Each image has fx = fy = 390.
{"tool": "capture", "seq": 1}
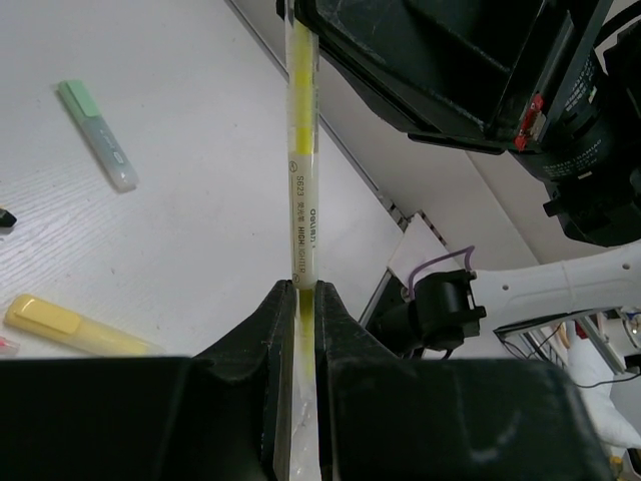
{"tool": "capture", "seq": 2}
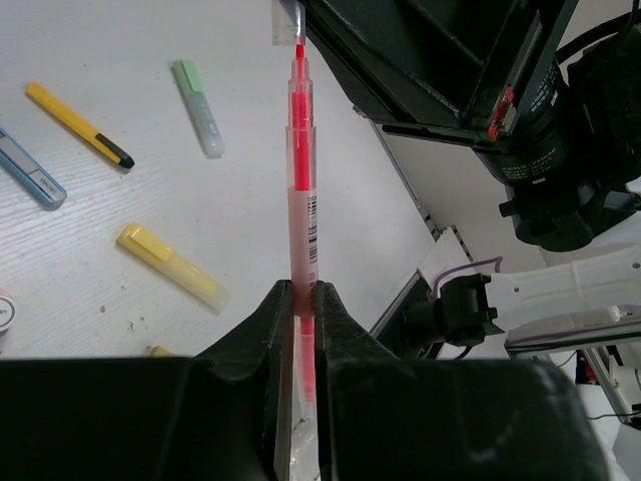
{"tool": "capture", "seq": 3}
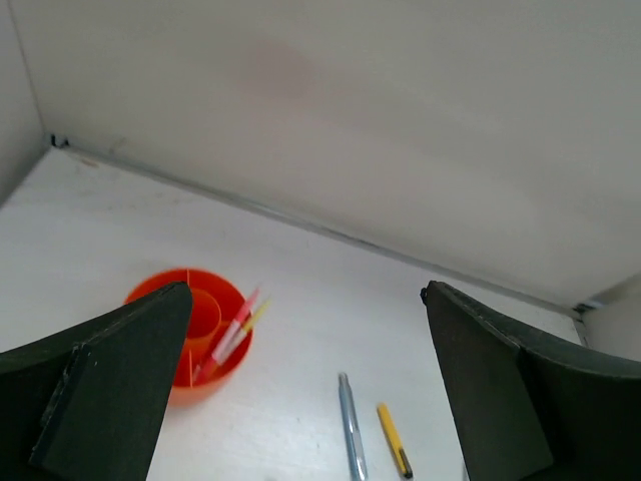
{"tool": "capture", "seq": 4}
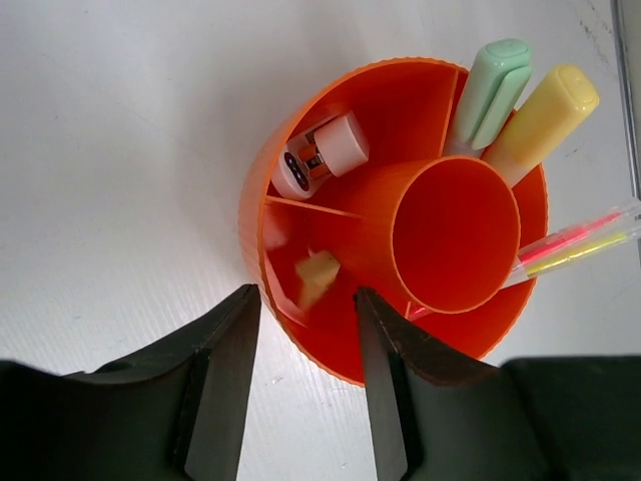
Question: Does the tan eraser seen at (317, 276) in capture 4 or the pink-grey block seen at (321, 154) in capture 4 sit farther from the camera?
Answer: The tan eraser

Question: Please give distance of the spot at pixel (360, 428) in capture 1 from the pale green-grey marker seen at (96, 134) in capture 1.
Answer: ~0.429 meters

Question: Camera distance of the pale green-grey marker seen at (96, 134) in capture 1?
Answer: ~0.377 meters

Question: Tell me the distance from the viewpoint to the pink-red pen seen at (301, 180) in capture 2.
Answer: ~0.119 meters

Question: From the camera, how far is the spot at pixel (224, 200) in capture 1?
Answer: ~0.463 meters

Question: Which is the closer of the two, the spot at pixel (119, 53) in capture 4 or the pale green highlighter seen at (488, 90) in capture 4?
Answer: The pale green highlighter seen at (488, 90) in capture 4

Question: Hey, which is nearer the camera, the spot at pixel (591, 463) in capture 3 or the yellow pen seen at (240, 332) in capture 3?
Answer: The spot at pixel (591, 463) in capture 3

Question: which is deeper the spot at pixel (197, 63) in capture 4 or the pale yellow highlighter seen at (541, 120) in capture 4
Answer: The spot at pixel (197, 63) in capture 4

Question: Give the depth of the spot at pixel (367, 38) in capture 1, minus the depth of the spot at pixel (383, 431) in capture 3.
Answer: -0.442 meters

